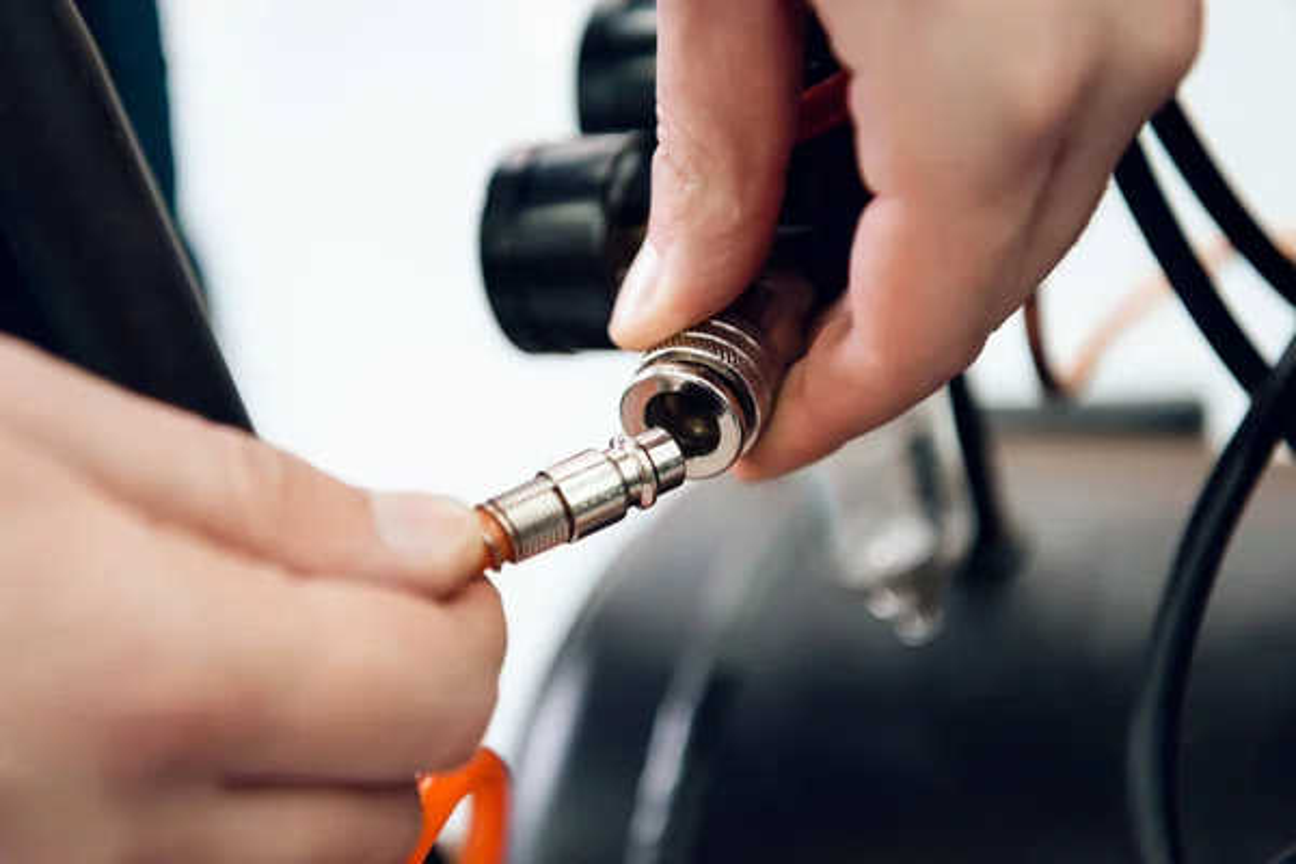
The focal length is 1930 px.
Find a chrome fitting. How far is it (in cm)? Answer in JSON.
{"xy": [722, 374], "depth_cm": 33.6}
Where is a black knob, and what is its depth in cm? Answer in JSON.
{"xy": [564, 238], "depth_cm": 37.1}
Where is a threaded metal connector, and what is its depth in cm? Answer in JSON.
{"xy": [579, 495], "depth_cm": 30.3}
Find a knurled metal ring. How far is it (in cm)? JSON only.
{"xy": [729, 361], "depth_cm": 33.7}
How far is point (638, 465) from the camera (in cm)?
31.3
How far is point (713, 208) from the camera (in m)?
0.35
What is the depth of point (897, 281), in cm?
32.7
